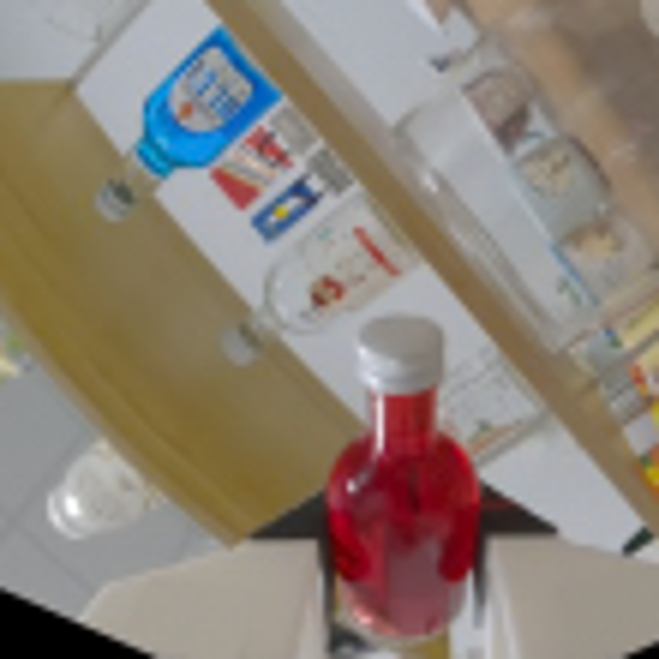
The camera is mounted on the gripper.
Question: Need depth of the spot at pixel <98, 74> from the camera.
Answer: around 1.924 m

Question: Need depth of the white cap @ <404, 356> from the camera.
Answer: around 0.092 m

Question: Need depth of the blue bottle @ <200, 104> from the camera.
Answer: around 0.176 m

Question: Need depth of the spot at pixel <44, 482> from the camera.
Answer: around 1.670 m

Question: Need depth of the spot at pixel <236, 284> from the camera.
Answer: around 2.229 m

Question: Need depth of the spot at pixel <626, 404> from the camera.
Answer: around 0.654 m

